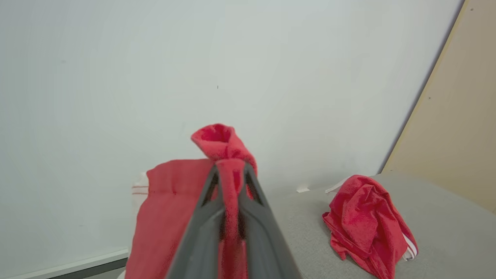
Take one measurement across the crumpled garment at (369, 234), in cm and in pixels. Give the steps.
Real size ≈ 14.8 cm
Endpoints: (352, 259), (392, 202)
Size in the image = √((392 - 352)² + (259 - 202)²) = 70 px
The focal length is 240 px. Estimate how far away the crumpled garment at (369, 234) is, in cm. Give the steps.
Distance from the camera = focal length · real size / size in the image = 240 · 14.8 / 70 = 50.7 cm
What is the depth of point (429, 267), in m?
0.535
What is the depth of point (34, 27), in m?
0.411
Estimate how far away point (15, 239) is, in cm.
53.2
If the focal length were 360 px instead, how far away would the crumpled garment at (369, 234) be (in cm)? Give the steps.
Distance from the camera = focal length · real size / size in the image = 360 · 14.8 / 70 = 76.1 cm
